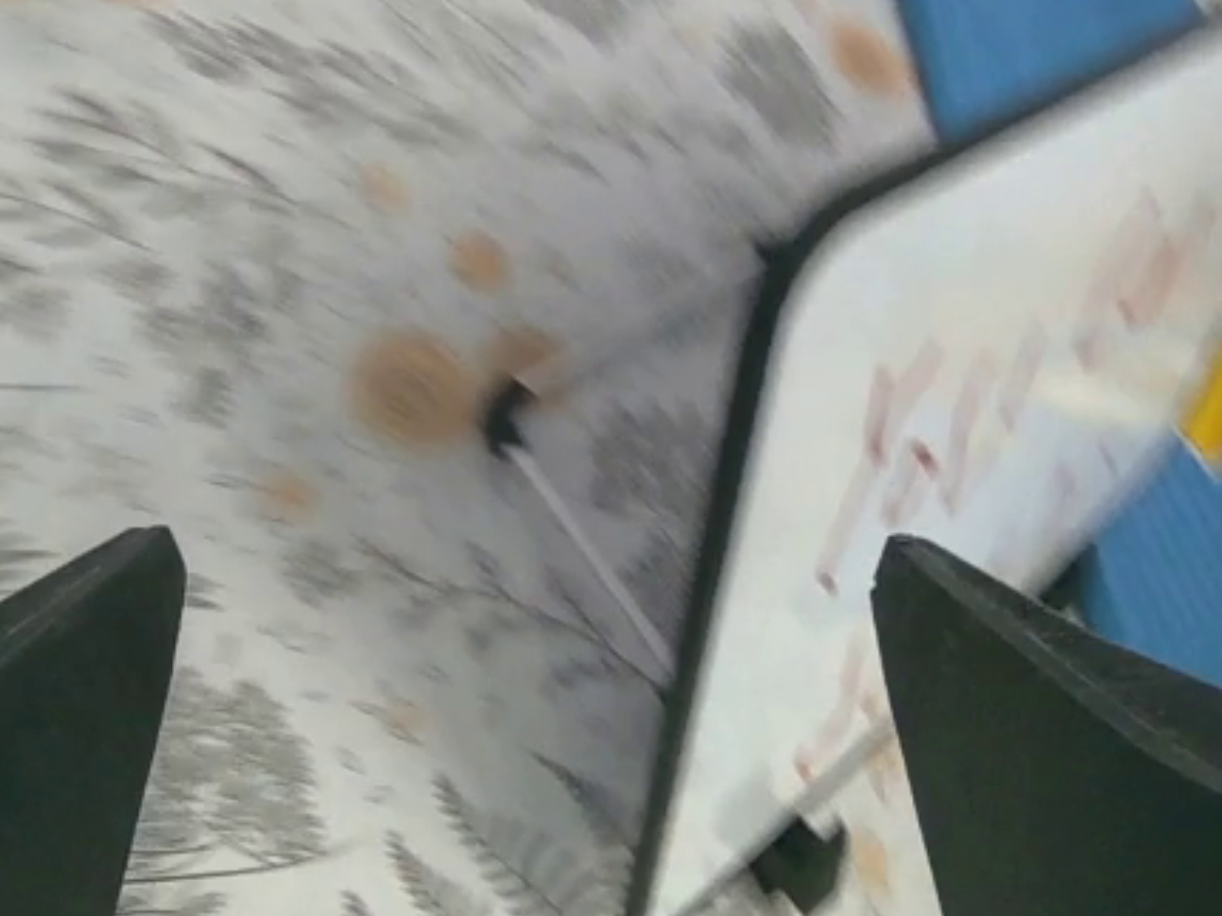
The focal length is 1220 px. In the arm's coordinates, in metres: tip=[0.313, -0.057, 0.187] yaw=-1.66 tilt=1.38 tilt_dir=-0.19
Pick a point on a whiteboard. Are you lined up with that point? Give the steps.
Whiteboard: pixel (988, 364)
Spot straight below the gripper: (209, 793)
Gap right in the image ≈ 0.124 m
Gap up in the image ≈ 0.076 m
Image right, in the arm's axes = (cos(yaw), sin(yaw)) = (cos(-1.66), sin(-1.66)) = (-0.089, -0.996)
Image up, in the arm's axes = (-sin(yaw), cos(yaw)) = (0.996, -0.089)
Move = gap right · image right + gap up · image up = 0.124 · (-0.089, -0.996) + 0.076 · (0.996, -0.089) = (0.065, -0.130) m
New position = tip + move = (0.313, -0.057) + (0.065, -0.130) = (0.378, -0.187) m
Length of the move = √(0.065² + (-0.130)²) = 0.145 m
Lined up (within 0.02 m)? 0.145 ≥ 0.02, so no
